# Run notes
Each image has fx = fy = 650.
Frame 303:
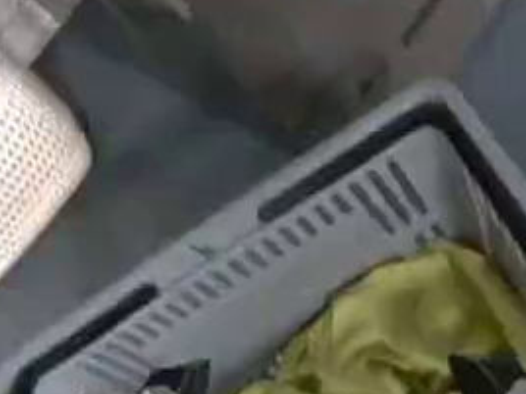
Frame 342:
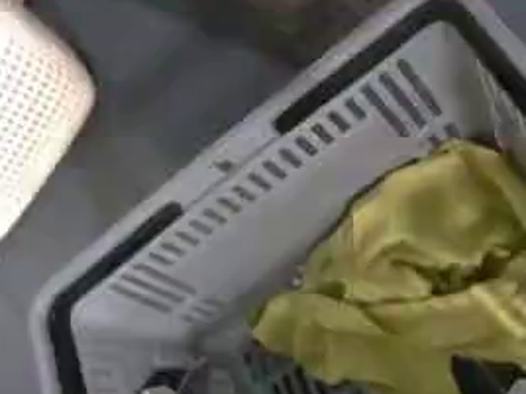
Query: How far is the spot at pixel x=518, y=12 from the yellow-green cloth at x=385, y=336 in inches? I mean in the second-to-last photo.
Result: 14.2 inches.
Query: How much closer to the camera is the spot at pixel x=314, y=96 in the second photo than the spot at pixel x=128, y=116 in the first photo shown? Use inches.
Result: 12.9 inches.
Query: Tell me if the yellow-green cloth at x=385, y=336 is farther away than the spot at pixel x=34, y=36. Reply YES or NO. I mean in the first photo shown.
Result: NO.
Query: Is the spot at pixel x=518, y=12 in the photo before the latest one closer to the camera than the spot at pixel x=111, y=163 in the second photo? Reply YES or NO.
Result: YES.
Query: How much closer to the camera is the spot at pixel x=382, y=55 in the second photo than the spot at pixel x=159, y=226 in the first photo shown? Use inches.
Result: 9.5 inches.
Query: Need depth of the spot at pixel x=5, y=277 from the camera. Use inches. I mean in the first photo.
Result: 30.2 inches.
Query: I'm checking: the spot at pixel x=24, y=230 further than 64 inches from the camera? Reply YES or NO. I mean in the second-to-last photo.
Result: NO.
